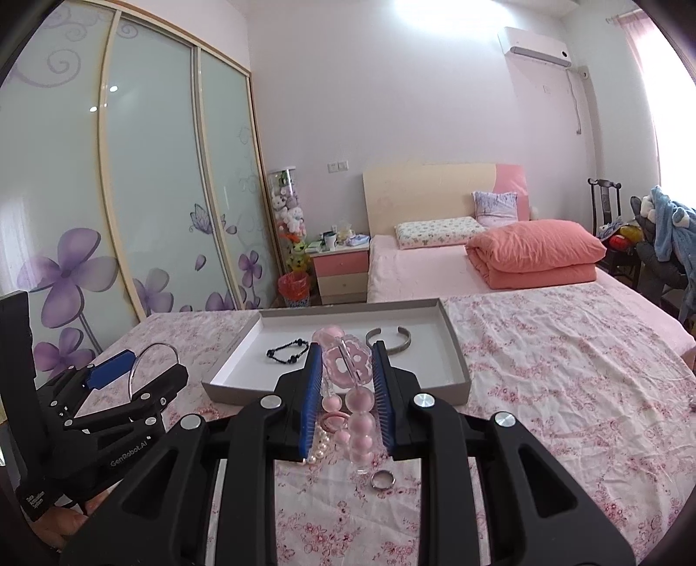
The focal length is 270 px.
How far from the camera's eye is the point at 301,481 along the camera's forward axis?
0.195 m

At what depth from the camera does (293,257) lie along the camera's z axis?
227.0cm

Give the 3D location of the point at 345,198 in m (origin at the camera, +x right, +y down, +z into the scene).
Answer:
(-0.018, -0.728, 2.262)

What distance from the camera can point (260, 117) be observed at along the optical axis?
2048mm

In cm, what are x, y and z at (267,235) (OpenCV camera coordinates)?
(-71.4, -42.2, 230.6)

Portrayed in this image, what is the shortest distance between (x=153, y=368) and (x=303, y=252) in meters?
1.885

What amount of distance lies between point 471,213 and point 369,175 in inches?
36.41

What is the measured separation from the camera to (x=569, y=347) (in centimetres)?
27.7

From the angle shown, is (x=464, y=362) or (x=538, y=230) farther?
(x=538, y=230)

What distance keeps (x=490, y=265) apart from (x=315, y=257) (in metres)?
1.338

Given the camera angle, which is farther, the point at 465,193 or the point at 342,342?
the point at 465,193

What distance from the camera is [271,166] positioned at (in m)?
2.217

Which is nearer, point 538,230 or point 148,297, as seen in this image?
point 148,297

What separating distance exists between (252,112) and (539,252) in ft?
8.068

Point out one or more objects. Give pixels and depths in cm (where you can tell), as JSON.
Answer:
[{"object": "tray", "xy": [453, 348], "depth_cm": 32.7}, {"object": "pink bracelet", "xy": [348, 370]}]

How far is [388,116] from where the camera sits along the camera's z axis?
1.953 meters

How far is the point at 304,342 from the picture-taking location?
411 millimetres

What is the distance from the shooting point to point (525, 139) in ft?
5.997
